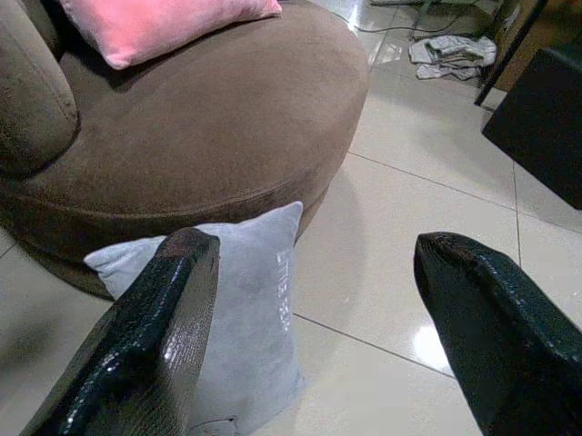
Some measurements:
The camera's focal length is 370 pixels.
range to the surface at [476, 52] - 141 cm
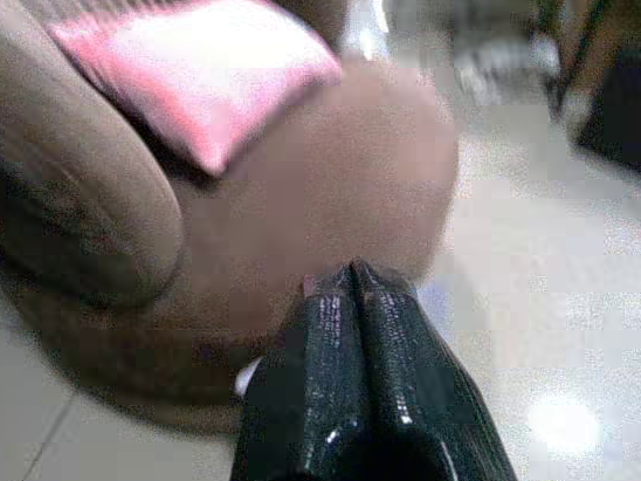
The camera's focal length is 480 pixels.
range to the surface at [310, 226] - 57 cm
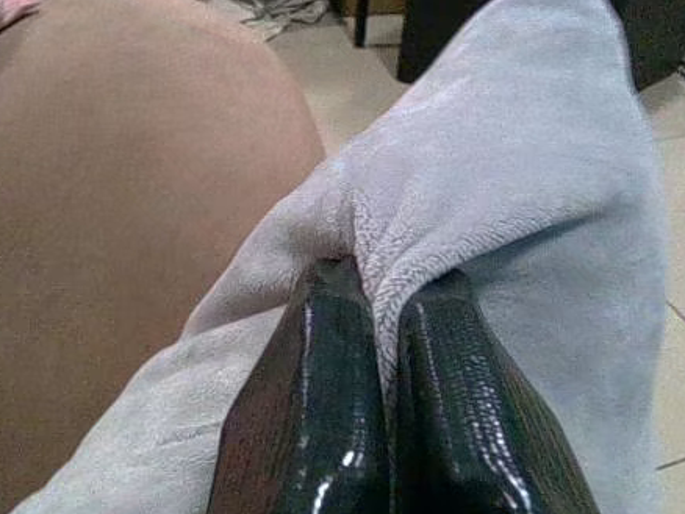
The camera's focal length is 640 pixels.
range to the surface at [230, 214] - 37 cm
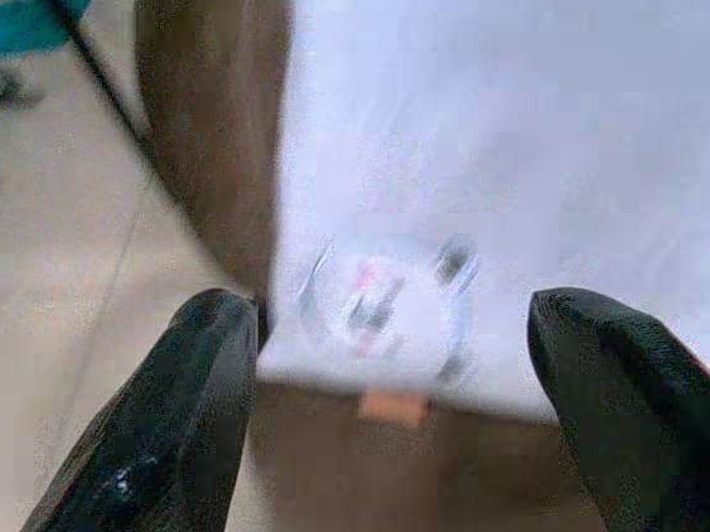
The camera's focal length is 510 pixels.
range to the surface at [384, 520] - 29 cm
